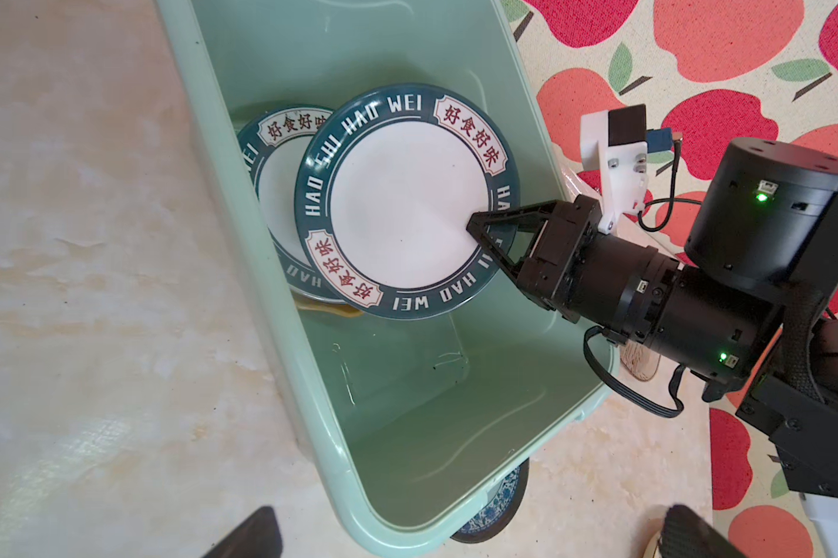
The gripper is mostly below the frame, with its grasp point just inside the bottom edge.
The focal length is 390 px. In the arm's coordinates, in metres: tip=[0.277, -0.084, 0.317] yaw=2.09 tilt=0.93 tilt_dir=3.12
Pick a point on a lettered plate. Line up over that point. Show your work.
Lettered plate: pixel (400, 204)
Where the gripper would land: (326, 479)
Error right in the picture ≈ 0.055 m
Error up in the picture ≈ 0.178 m
Picture right, in the arm's axes = (cos(yaw), sin(yaw)) = (cos(2.09), sin(2.09)) = (-0.496, 0.868)
Picture up, in the arm's axes = (-sin(yaw), cos(yaw)) = (-0.868, -0.496)
Move = error right * picture right + error up * picture up = 0.055 * (-0.496, 0.868) + 0.178 * (-0.868, -0.496) = (-0.182, -0.041) m
Goal = tip + move = (0.277, -0.084) + (-0.182, -0.041) = (0.095, -0.125) m
Length of the move = sqrt((-0.182)^2 + (-0.041)^2) = 0.187 m
Lined up already (within 0.02 m)? 0.187 >= 0.02, so no
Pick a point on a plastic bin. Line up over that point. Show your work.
Plastic bin: pixel (345, 28)
Where the gripper would land: (326, 479)
Error right in the picture ≈ 0.004 m
Error up in the picture ≈ 0.328 m
Picture right, in the arm's axes = (cos(yaw), sin(yaw)) = (cos(2.09), sin(2.09)) = (-0.496, 0.868)
Picture up, in the arm's axes = (-sin(yaw), cos(yaw)) = (-0.868, -0.496)
Move = error right * picture right + error up * picture up = 0.004 * (-0.496, 0.868) + 0.328 * (-0.868, -0.496) = (-0.287, -0.159) m
Goal = tip + move = (0.277, -0.084) + (-0.287, -0.159) = (-0.010, -0.243) m
Length of the move = sqrt((-0.287)^2 + (-0.159)^2) = 0.328 m
Lined up already (within 0.02 m)? 0.328 >= 0.02, so no
